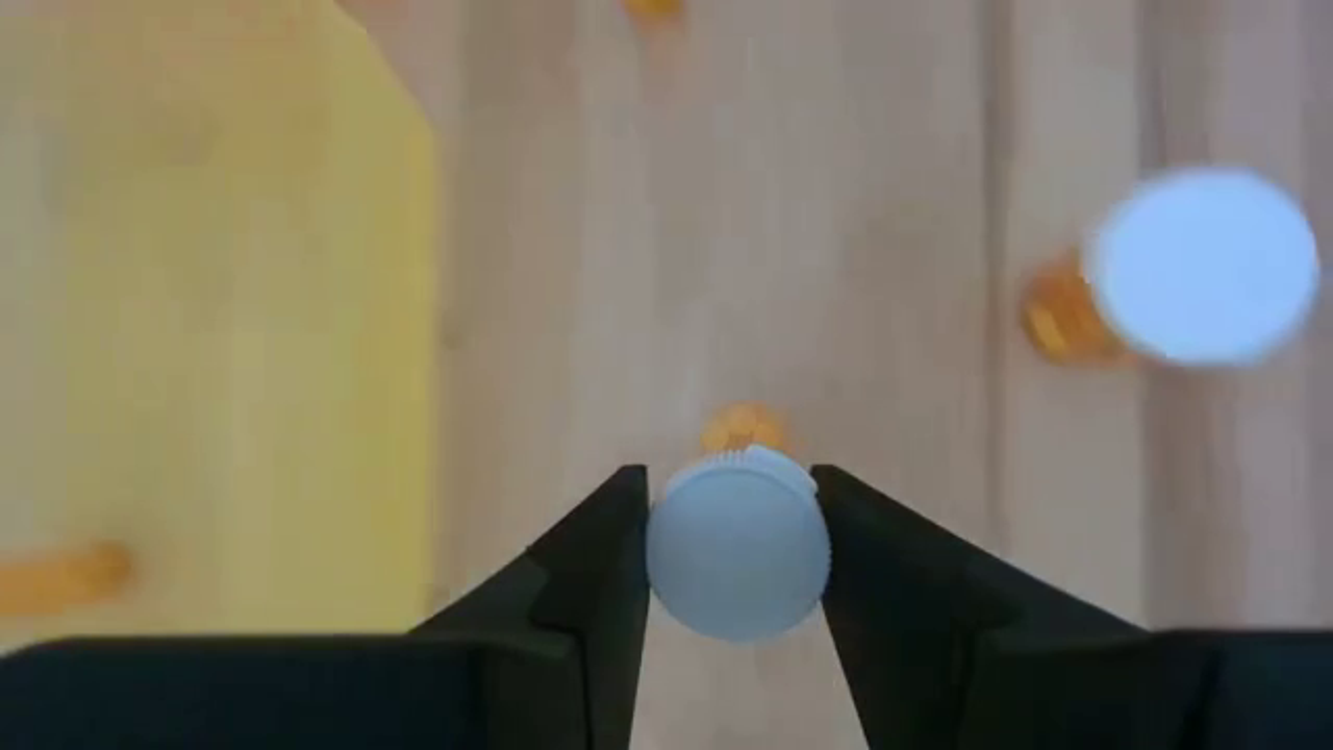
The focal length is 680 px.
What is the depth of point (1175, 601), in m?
0.211
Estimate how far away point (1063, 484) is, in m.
0.218
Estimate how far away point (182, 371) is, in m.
0.271
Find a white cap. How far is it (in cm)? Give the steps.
Location: (1200, 261)
Edges: (1196, 170), (1206, 364)
Size in the image = sqrt((1206 - 1196)^2 + (364 - 170)^2) = 194 px
Physical size: about 4.6 cm
Distance = focal length * physical size / size in the image = 680 * 4.6 / 194 = 16.1 cm
